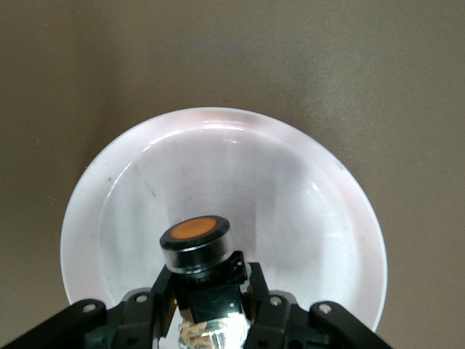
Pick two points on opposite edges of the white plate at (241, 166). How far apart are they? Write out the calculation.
Actual span ≈ 16.9 cm
Edge pixels: (70, 199), (378, 225)
Span in the image = √((378 - 70)² + (225 - 199)²) = 309 px
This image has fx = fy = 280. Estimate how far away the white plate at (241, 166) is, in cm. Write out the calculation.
Depth = focal length × actual span / span in the image = 280 × 16.9 / 309 = 15.3 cm
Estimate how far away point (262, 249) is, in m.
0.17
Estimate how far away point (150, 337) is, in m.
0.09
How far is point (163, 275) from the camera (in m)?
0.14
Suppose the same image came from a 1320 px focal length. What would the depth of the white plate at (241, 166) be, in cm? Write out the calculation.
Depth = focal length × actual span / span in the image = 1320 × 16.9 / 309 = 72.2 cm
